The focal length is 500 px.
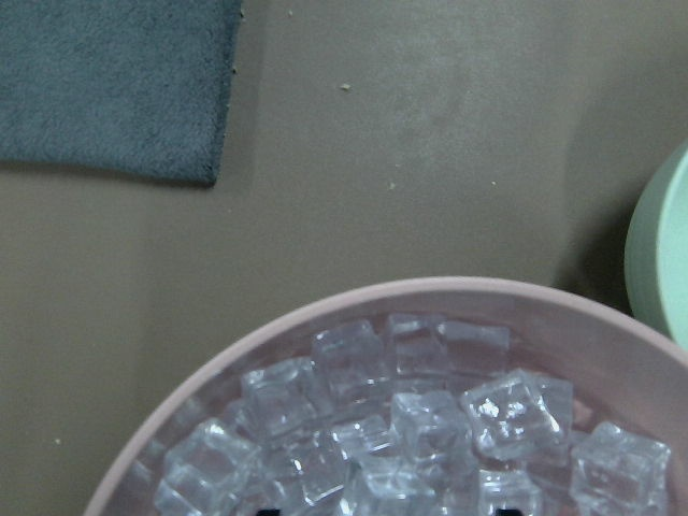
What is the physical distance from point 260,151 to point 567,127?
0.14m

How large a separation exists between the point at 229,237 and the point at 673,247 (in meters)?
0.20

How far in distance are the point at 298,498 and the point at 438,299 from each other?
3.30 inches

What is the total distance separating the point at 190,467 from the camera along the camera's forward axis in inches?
5.95

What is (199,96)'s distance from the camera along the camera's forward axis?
21.4 cm

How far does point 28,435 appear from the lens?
21.4 cm

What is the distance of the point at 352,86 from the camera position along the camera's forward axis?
22.8 centimetres

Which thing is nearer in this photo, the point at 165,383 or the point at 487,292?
the point at 487,292

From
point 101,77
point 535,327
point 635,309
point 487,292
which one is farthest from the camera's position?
point 101,77

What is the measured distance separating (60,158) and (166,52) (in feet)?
0.21

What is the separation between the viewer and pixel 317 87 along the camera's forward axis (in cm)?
22.7

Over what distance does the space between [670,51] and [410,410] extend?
8.34 inches

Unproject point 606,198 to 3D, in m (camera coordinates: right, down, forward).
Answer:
(0.120, -0.027, 0.229)

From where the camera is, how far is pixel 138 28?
0.22m

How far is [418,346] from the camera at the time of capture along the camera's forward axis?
160 millimetres

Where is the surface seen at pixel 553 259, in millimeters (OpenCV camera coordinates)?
(94, 1, 226)

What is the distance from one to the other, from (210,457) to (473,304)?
0.304ft

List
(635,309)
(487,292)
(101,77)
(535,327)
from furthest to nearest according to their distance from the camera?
(101,77), (635,309), (535,327), (487,292)

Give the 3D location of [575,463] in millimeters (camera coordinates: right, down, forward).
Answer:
(75, 67, 161)

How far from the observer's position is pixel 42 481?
8.37 inches

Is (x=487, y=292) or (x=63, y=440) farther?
(x=63, y=440)

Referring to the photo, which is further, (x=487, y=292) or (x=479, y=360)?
(x=479, y=360)

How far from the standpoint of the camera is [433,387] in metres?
0.16
